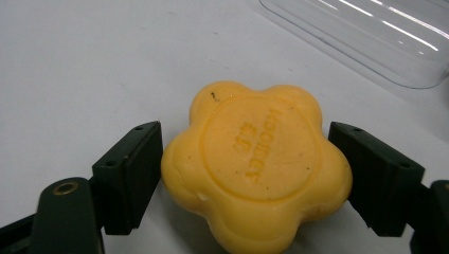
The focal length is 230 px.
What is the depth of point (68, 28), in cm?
15.1
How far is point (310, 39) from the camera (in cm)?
14.6
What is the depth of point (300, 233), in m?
0.094
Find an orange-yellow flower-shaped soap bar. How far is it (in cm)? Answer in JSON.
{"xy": [256, 173], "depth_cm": 7.0}
